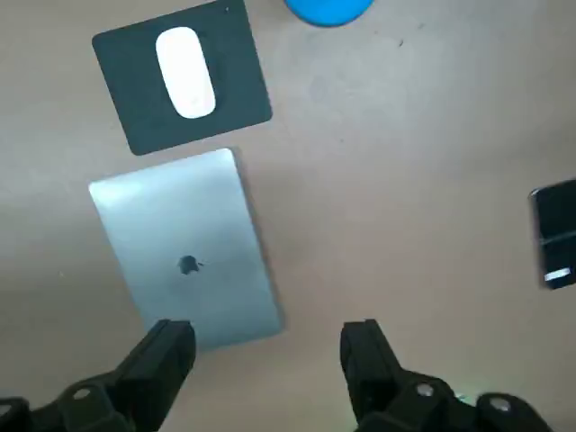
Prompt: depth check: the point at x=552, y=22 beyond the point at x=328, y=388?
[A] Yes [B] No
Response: B

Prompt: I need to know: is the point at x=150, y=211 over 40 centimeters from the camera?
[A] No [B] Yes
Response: B

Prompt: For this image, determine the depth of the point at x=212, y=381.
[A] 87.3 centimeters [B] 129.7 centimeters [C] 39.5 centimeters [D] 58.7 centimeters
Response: D

